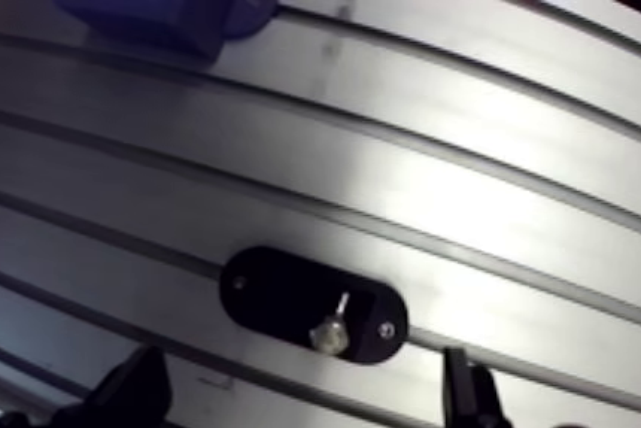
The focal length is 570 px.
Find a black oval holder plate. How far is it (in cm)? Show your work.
Position in the image: (282, 291)
Endpoints: (221, 276), (406, 335)
Size in pixels = √((406 − 221)² + (335 − 276)²) = 194 px
Real size ≈ 10.3 cm
Distance = focal length × real size / size in pixels = 570 × 10.3 / 194 = 30.3 cm
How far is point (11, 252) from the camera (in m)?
0.299
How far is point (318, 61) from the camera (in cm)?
28.9
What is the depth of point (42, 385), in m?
0.313
